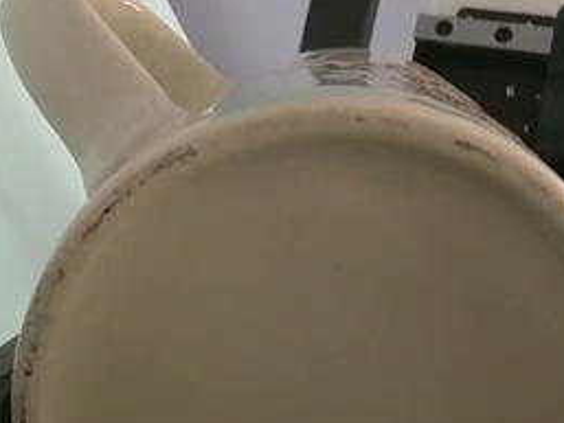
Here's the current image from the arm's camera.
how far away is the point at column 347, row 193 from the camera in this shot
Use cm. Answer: Approximately 9.4 centimetres
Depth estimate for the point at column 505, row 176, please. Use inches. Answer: Approximately 3.6 inches
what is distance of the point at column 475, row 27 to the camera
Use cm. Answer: Approximately 28.0 centimetres
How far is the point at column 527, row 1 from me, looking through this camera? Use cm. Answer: Approximately 28.2 centimetres
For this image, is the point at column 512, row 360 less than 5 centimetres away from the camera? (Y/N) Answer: N
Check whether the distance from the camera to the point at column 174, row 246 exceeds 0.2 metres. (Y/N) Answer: N
